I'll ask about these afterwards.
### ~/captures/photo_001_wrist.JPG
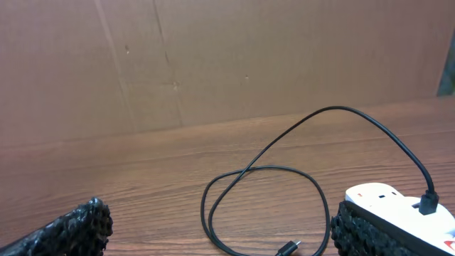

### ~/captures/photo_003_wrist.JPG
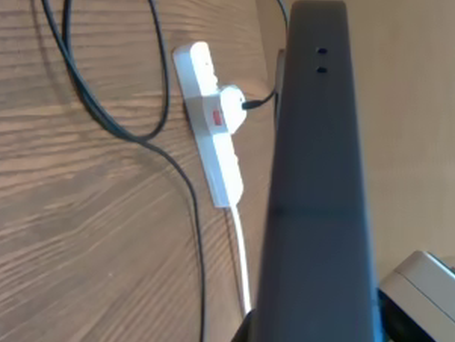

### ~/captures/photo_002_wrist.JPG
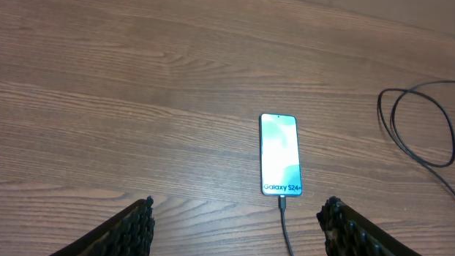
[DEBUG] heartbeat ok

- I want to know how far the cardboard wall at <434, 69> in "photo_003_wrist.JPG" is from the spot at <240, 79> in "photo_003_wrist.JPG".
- 364 millimetres or so.
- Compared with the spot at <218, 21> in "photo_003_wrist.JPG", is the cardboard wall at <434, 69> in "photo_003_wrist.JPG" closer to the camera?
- No
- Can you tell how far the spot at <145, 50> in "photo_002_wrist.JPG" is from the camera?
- Looks like 488 millimetres.
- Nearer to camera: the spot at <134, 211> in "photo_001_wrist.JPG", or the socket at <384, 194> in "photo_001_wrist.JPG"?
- That's the socket at <384, 194> in "photo_001_wrist.JPG".
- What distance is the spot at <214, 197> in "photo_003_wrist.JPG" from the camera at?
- That's 633 millimetres.
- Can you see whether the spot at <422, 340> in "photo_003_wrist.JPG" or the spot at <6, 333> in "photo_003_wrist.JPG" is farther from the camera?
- The spot at <6, 333> in "photo_003_wrist.JPG", I'd say.
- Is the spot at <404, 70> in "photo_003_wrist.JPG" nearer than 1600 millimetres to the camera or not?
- Yes
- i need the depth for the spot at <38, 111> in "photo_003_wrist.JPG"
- Roughly 360 millimetres.
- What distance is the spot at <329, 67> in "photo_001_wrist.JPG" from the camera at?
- Close to 568 millimetres.
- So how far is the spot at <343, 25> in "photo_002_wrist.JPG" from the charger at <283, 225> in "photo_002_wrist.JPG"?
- It comes to 530 millimetres.
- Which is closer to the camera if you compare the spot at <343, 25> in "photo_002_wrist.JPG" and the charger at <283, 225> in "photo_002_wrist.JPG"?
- The nearer one is the charger at <283, 225> in "photo_002_wrist.JPG".
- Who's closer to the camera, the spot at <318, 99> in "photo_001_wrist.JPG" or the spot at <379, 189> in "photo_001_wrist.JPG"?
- the spot at <379, 189> in "photo_001_wrist.JPG"
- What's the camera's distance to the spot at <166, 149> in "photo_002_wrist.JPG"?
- 424 millimetres, roughly.
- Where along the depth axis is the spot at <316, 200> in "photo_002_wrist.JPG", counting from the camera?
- Roughly 440 millimetres from the viewpoint.
